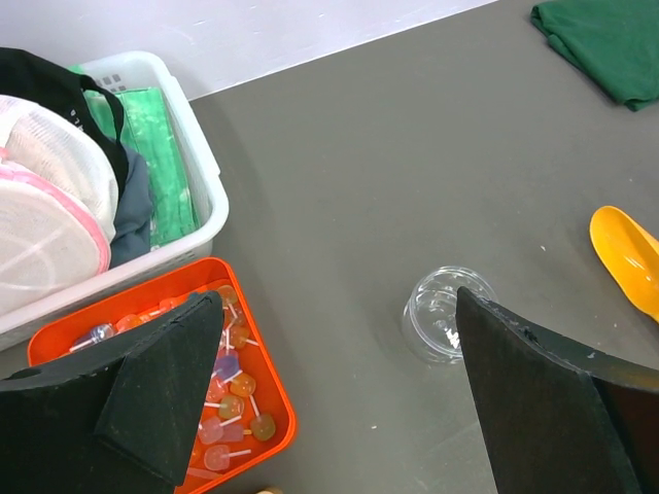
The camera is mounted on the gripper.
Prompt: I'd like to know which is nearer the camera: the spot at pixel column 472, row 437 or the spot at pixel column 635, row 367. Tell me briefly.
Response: The spot at pixel column 635, row 367 is nearer the lens.

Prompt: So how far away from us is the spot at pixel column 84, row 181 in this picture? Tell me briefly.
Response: It's 32.7 cm away.

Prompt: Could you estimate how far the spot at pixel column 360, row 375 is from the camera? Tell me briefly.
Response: Approximately 39.4 cm.

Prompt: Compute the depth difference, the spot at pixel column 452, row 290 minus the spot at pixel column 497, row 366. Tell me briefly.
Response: 32.5 cm, approximately.

